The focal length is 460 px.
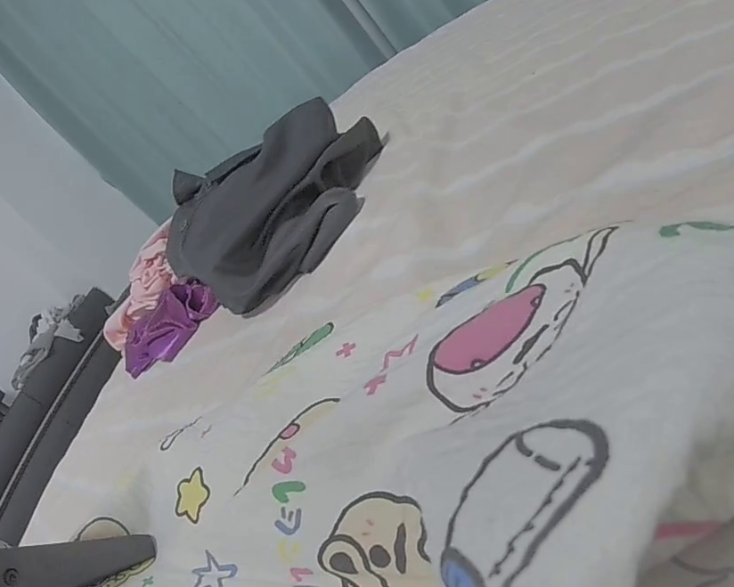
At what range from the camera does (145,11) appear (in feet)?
5.227

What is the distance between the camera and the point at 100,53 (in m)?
1.780

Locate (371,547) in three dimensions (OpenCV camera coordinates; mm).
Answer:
(-1, 57, 96)

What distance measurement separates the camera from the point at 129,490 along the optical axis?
7.16 inches

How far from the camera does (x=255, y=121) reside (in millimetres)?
1823

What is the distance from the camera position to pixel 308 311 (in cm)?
33.3

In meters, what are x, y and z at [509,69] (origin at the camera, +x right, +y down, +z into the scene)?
(0.134, -0.228, 0.429)

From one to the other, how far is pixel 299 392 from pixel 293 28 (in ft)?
5.412

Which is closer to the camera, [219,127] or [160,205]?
[219,127]

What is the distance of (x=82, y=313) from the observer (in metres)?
2.078

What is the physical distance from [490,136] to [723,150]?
0.628 feet

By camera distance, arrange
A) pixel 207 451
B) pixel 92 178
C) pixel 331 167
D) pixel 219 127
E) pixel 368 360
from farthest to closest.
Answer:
pixel 92 178, pixel 219 127, pixel 331 167, pixel 207 451, pixel 368 360

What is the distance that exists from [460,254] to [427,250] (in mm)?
32

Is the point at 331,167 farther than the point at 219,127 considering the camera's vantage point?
No

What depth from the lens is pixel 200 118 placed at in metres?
1.884

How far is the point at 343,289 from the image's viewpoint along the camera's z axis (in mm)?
316

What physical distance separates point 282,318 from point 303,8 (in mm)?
1449

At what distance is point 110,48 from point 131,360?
1.735m

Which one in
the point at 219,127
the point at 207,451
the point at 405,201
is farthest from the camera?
the point at 219,127

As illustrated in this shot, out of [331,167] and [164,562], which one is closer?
[164,562]

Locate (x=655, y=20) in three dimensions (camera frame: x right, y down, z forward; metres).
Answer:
(0.220, -0.233, 0.301)

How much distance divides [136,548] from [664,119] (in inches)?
12.24

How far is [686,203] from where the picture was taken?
0.150m
